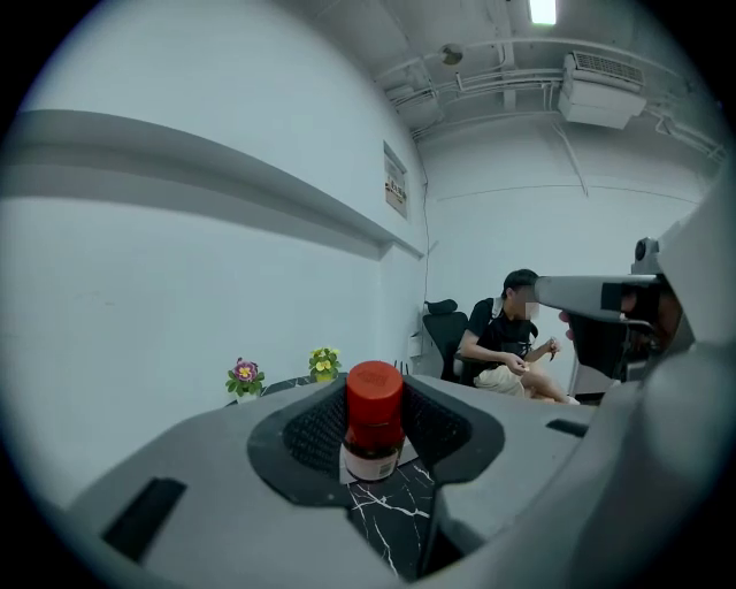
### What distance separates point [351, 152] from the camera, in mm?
762 millimetres, roughly.

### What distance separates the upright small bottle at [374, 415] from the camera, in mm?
81 millimetres, roughly.

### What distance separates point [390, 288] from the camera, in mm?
1292 millimetres, roughly.

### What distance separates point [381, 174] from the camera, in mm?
1027 millimetres, roughly.

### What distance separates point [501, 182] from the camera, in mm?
1396 millimetres, roughly.

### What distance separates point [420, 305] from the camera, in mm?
1838 millimetres, roughly.

